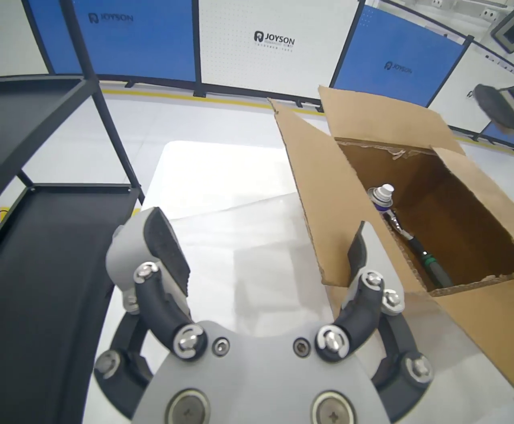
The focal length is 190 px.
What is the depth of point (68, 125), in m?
1.348
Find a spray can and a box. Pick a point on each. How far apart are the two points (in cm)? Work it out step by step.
Spray can: at (384, 195), depth ≈ 29.8 cm
Box: at (321, 193), depth ≈ 17.6 cm
Difference in the image plane ≈ 13.9 cm
Depth difference = 29.8 - 17.6 = 12.2 cm
Straight-line distance = sqrt(difference in the image plane^2 + depth difference^2) = sqrt(13.9^2 + 12.2^2) = 18.5 cm
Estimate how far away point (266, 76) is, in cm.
205.3
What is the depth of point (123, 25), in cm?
152.8
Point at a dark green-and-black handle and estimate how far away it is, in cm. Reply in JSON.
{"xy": [418, 248], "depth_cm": 35.3}
